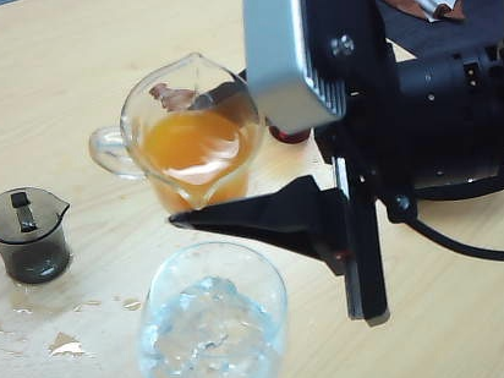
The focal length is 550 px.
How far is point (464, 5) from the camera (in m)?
2.67
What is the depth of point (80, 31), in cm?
71.0
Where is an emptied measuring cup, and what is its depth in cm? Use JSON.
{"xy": [23, 218], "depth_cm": 47.0}
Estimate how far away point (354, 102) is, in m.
0.20
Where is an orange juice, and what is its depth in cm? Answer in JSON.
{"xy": [195, 148], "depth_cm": 23.9}
